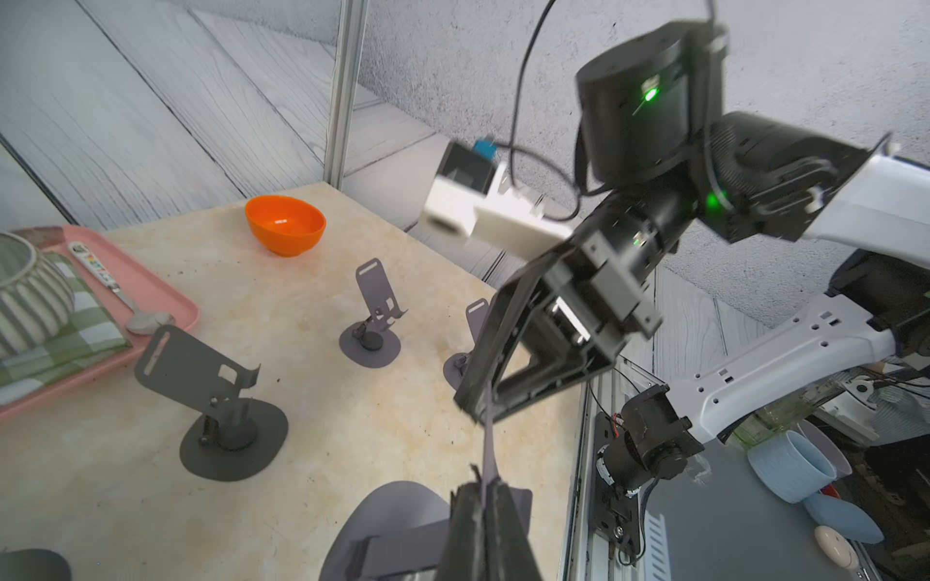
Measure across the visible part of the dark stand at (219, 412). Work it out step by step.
Physical size ≈ 14.9 cm
Edges: (172, 325), (253, 474)
Apparent size = √((253 − 172)² + (474 − 325)²) = 170 px
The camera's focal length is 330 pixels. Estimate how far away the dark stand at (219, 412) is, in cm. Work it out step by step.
Depth = focal length × physical size ÷ apparent size = 330 × 14.9 ÷ 170 = 28.9 cm
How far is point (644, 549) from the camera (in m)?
0.42
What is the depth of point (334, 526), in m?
0.31
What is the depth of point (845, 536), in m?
0.58
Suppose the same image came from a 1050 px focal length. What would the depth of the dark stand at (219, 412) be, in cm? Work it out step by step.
Depth = focal length × physical size ÷ apparent size = 1050 × 14.9 ÷ 170 = 92.0 cm
